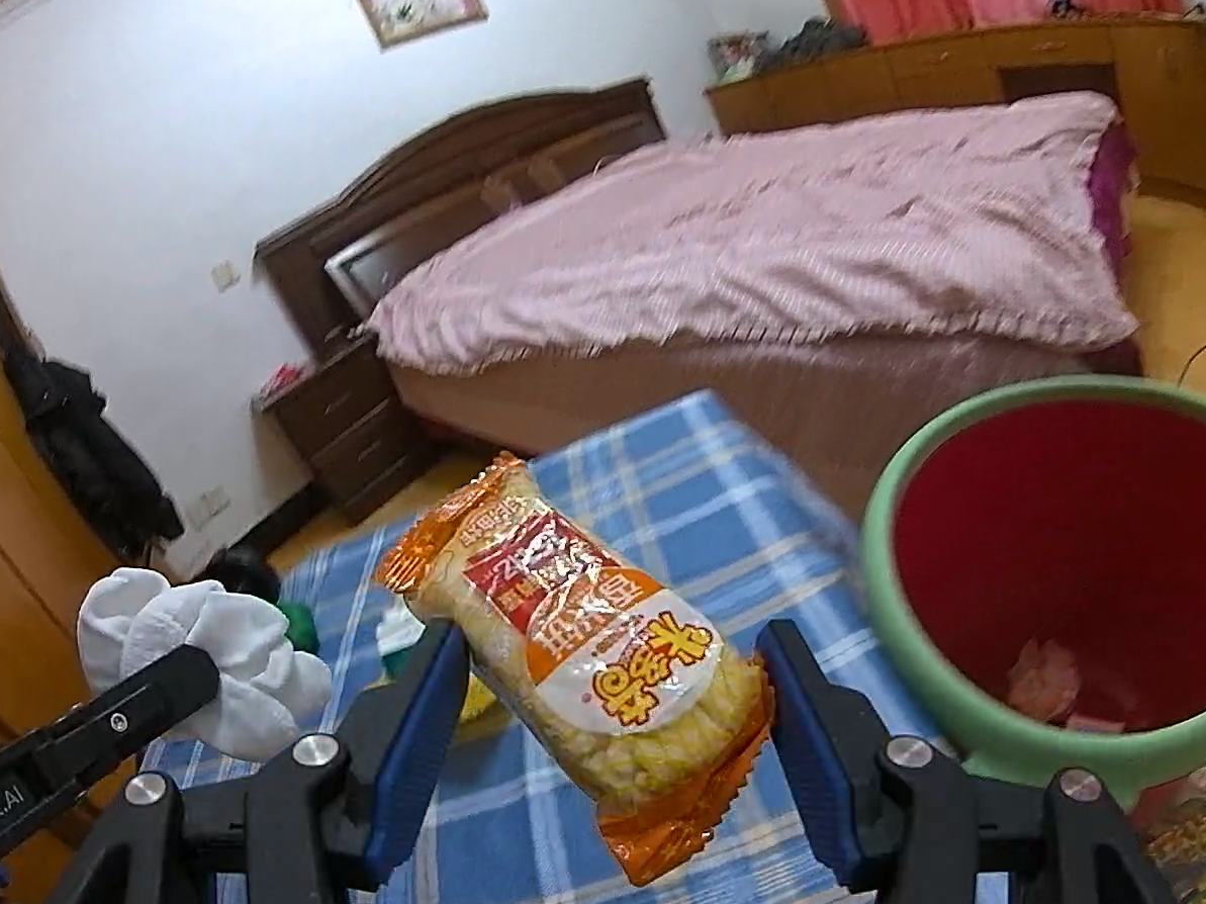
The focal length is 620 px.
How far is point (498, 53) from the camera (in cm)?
228.8
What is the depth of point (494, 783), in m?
0.28
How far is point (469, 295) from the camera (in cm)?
166.1
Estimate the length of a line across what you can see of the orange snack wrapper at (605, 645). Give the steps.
Physical size ≈ 3.7 cm
Endpoints: (520, 717), (671, 590)
Size in pixels = √((671 - 520)² + (717 - 590)²) = 197 px
